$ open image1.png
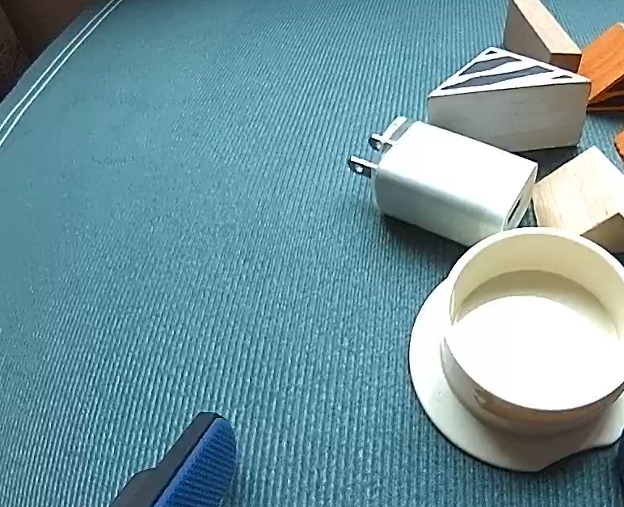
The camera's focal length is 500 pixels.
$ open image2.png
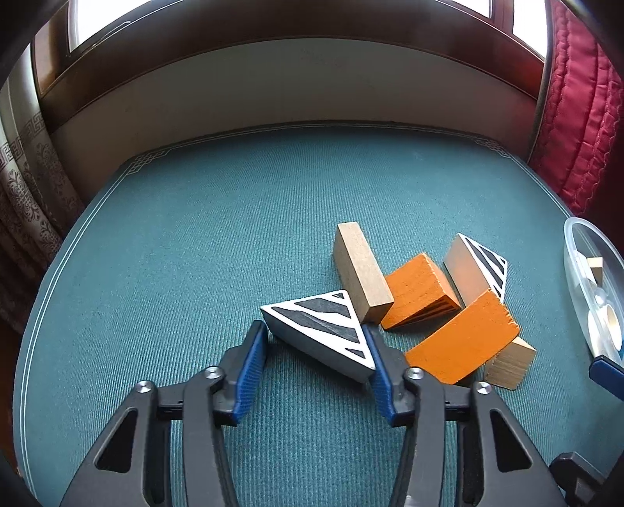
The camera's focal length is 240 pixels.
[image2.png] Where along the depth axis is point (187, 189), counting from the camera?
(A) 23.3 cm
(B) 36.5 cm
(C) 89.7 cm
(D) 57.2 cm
A
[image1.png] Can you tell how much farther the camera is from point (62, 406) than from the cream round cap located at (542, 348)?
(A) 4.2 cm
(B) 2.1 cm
A
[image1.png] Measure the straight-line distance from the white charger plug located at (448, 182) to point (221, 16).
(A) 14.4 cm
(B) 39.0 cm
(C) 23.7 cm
C
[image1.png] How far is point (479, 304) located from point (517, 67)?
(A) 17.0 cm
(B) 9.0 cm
B
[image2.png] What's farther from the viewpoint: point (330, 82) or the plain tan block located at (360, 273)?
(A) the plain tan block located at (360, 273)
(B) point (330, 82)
B
